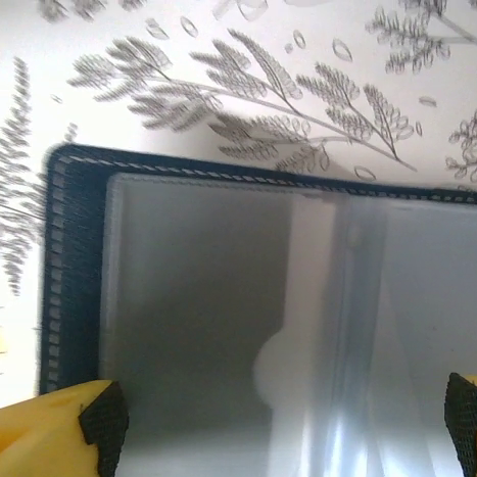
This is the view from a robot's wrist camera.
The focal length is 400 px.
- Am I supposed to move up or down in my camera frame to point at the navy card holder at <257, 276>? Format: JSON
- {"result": "up"}
